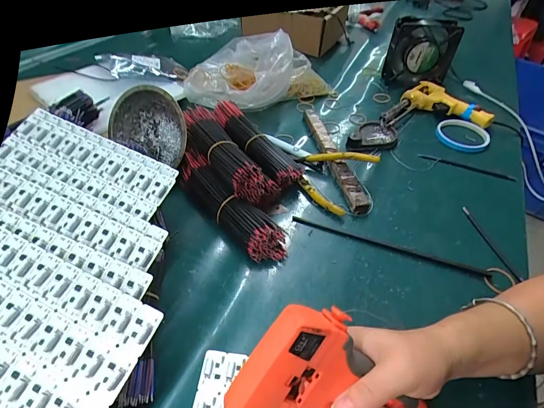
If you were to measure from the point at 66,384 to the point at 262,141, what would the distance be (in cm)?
35.0

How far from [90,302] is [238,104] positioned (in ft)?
1.224

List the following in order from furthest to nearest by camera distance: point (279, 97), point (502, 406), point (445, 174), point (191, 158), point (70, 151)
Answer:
point (279, 97) → point (445, 174) → point (191, 158) → point (70, 151) → point (502, 406)

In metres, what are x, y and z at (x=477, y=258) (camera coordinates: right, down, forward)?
(0.249, 0.066, 0.415)

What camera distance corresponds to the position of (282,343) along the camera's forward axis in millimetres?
216

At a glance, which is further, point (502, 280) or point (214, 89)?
point (214, 89)

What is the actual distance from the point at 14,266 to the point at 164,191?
0.138 m

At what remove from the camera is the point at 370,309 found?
365 millimetres

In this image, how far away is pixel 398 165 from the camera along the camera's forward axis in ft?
1.773

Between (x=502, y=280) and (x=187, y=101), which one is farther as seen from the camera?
(x=187, y=101)

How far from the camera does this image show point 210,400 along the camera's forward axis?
295 mm

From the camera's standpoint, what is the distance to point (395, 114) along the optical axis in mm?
620

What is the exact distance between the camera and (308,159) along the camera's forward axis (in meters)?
0.511

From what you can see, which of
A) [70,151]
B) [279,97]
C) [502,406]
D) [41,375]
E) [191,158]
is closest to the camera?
[41,375]

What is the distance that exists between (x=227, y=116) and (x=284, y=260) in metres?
0.243

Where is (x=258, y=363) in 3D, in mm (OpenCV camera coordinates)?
(-9, 103, 220)

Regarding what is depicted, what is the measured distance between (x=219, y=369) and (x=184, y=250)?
139 mm

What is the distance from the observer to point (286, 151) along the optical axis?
0.518 m

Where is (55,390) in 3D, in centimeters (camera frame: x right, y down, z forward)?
(-15.6, 13.4, 24.6)

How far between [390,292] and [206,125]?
1.035ft

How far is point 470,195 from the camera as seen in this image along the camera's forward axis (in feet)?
1.649

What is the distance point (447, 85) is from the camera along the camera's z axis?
0.702m

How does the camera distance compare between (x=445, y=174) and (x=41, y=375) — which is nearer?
(x=41, y=375)
